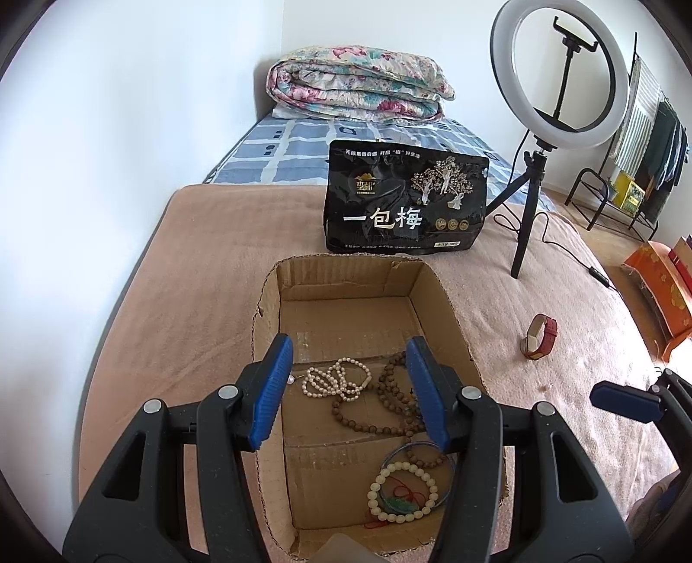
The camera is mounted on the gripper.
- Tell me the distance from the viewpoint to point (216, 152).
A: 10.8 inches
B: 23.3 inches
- B
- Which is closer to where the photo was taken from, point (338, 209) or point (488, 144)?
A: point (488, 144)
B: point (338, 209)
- B
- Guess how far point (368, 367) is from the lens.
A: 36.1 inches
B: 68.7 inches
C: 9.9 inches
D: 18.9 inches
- C
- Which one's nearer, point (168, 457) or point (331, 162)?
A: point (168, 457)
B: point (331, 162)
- A
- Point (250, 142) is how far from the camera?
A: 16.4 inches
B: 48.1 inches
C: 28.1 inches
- C
